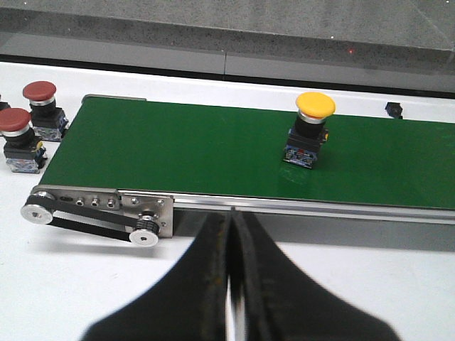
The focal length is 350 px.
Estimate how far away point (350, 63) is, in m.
0.60
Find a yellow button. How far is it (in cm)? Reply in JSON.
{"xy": [315, 104], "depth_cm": 33.4}
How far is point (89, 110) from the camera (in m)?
0.42
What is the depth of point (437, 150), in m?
0.42
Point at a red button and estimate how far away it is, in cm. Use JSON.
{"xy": [41, 90], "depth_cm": 43.1}
